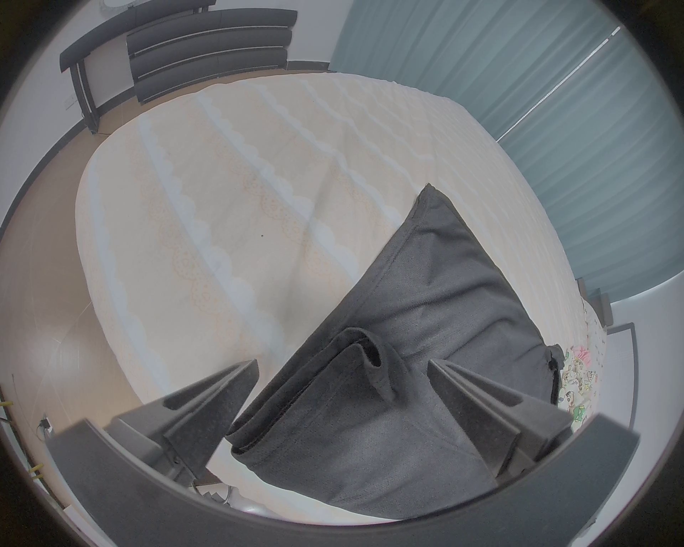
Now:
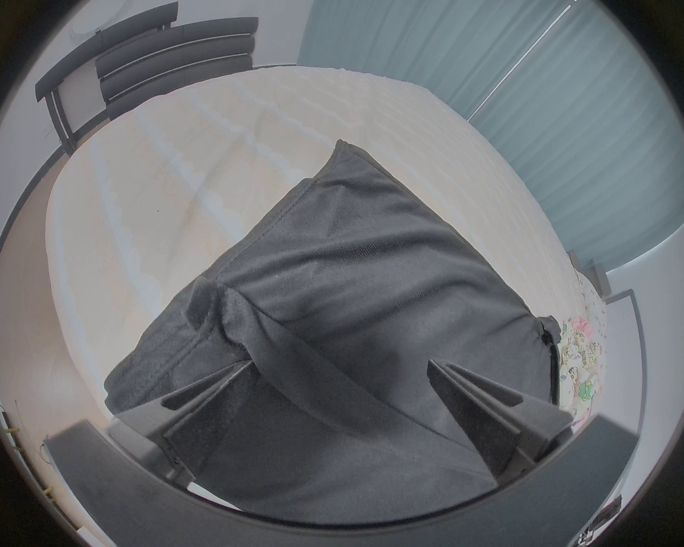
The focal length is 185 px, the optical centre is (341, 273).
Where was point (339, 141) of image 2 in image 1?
[428, 185]
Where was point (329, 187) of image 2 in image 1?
[424, 234]
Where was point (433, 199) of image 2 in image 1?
[485, 241]
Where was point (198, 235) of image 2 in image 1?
[318, 272]
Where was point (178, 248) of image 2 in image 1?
[298, 284]
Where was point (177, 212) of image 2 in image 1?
[289, 242]
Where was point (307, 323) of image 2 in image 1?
[419, 357]
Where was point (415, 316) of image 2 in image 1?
[475, 347]
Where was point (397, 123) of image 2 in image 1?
[452, 153]
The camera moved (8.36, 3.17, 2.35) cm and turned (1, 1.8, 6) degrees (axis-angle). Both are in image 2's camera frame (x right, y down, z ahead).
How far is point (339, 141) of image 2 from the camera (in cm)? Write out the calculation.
In image 1: (428, 185)
Lens distortion: too large to triangulate
Estimated depth ≈ 17.2 cm
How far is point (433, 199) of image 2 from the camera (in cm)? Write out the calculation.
In image 1: (485, 241)
Lens distortion: too large to triangulate
Estimated depth ≈ 22.0 cm
